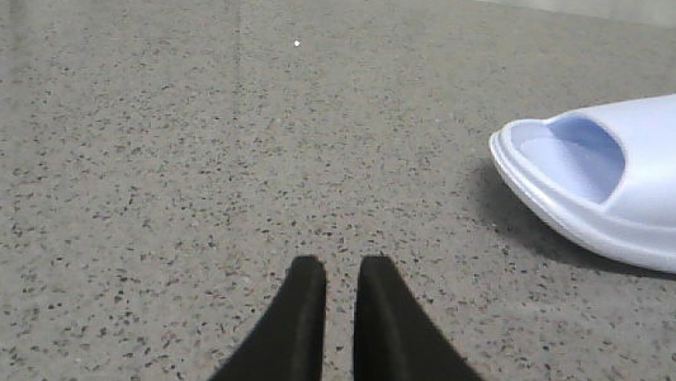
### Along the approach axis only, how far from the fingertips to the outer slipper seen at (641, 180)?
12.7 centimetres

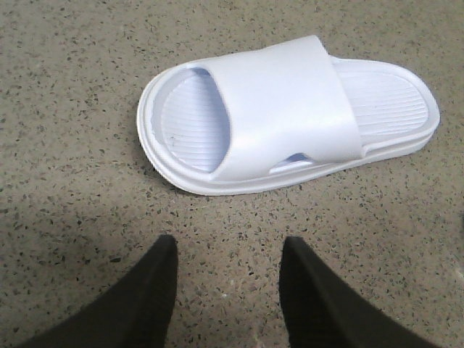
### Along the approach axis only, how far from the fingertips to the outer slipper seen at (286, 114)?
10.7 centimetres

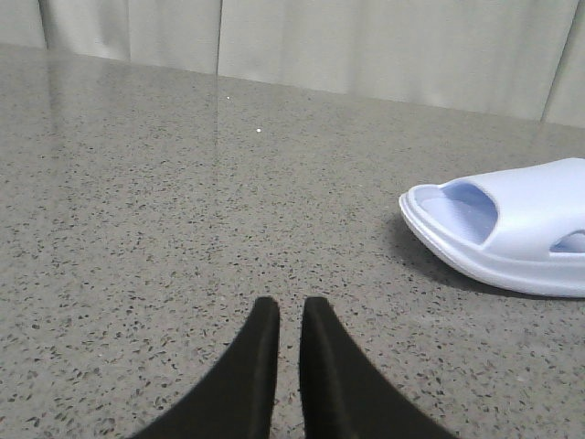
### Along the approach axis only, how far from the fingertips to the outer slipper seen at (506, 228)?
12.8 centimetres

